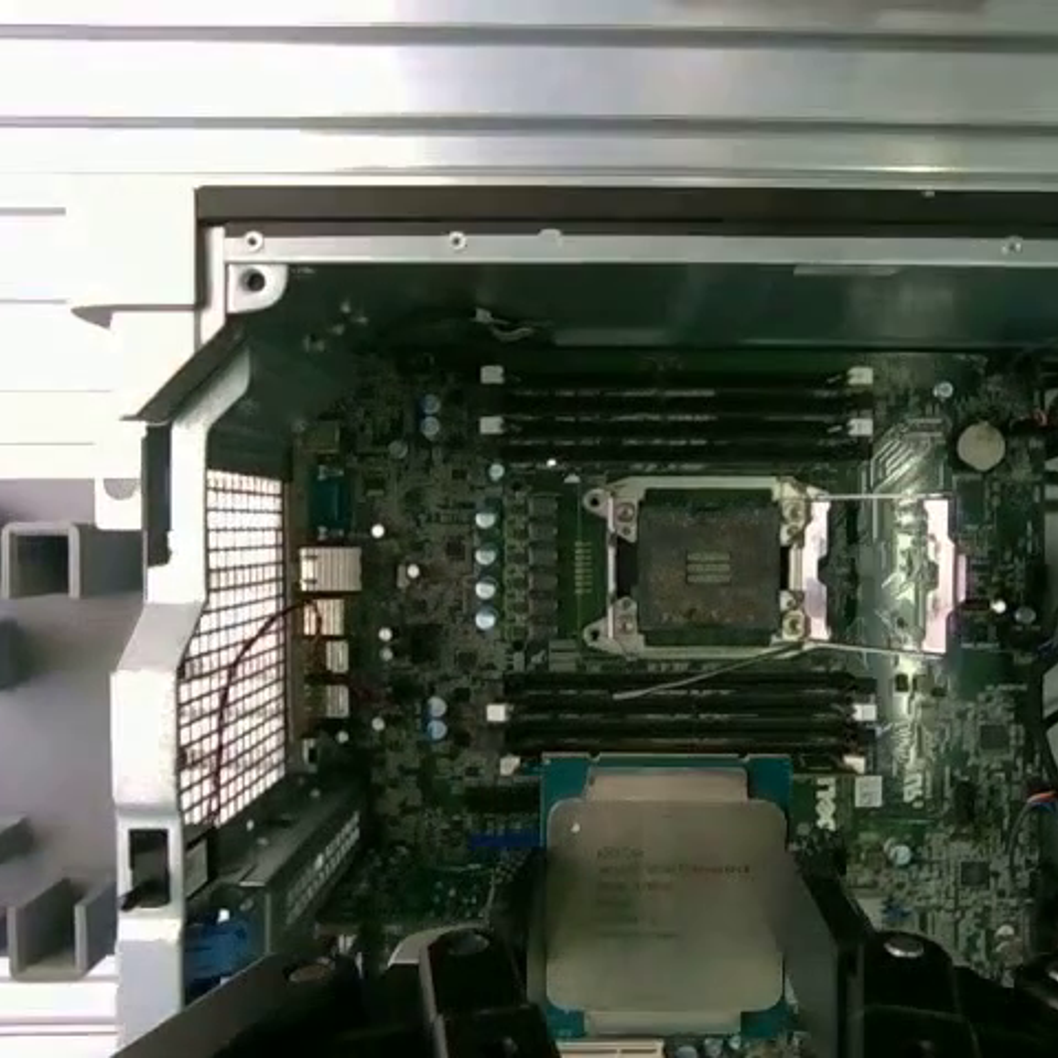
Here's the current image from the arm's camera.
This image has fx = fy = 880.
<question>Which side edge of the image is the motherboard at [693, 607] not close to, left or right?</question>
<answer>left</answer>
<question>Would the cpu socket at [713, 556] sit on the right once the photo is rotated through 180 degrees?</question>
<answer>no</answer>
